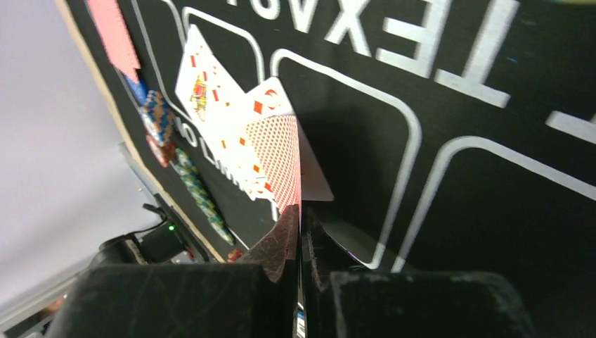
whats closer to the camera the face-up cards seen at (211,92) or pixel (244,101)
pixel (244,101)
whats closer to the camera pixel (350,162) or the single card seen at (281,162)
pixel (350,162)
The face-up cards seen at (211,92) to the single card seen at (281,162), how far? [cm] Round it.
~7 cm
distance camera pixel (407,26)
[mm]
~79 mm
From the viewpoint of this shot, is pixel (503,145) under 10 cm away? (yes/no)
yes
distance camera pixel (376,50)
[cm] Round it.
~9 cm
